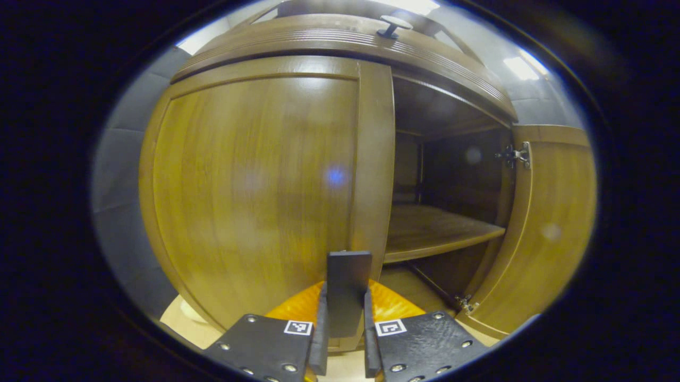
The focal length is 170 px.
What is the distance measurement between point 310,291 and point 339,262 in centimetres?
4.1

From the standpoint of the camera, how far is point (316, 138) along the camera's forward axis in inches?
4.61

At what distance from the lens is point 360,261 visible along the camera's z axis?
0.089 metres

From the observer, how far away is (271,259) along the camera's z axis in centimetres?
11.9

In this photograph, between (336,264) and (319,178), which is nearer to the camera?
(336,264)

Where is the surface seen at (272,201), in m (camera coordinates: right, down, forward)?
(-0.047, 0.006, 0.115)

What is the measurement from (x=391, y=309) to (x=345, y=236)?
0.075m

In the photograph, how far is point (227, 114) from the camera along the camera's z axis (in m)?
0.094

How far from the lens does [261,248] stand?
116 mm

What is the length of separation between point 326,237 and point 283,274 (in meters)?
0.053

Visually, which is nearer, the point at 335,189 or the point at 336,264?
the point at 336,264

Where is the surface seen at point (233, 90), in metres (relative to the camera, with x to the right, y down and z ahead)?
(-0.084, -0.093, 0.091)

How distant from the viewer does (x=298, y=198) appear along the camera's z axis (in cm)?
12.0

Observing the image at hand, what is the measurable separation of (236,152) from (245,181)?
2.5cm

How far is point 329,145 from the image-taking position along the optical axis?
120 mm

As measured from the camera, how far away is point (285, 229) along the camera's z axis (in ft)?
0.393
